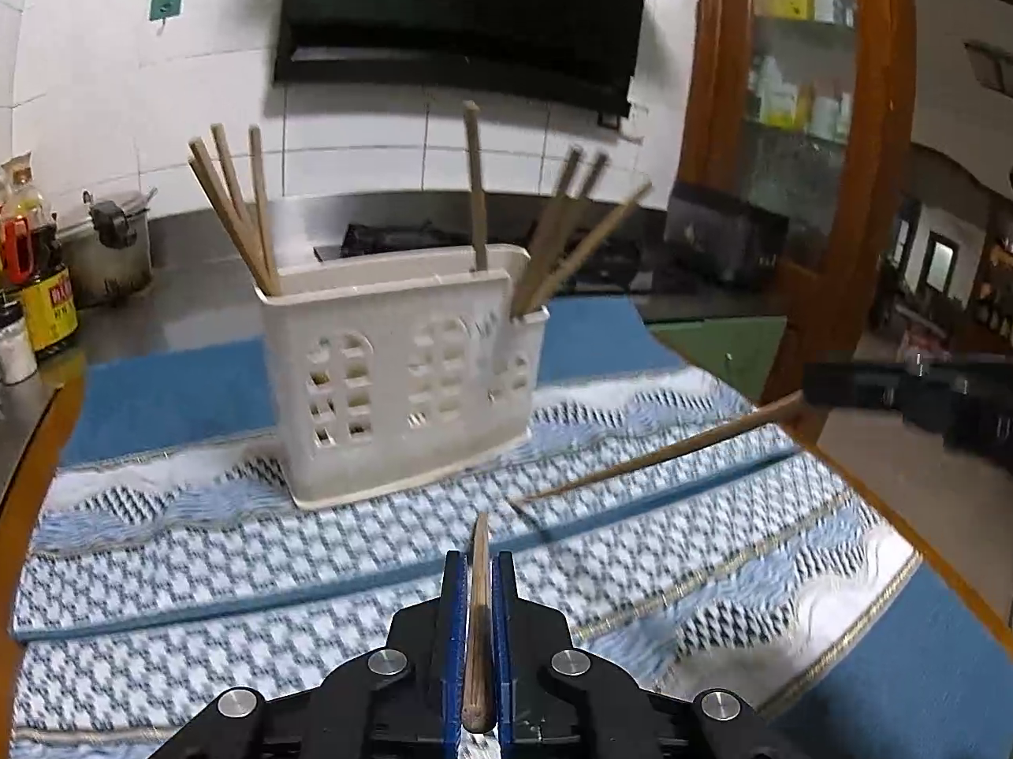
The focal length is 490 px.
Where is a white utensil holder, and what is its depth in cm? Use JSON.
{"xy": [403, 373], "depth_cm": 28.4}
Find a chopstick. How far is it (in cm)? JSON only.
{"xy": [473, 117], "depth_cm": 20.6}
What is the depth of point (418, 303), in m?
0.261
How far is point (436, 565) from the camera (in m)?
0.278
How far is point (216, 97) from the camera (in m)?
0.702
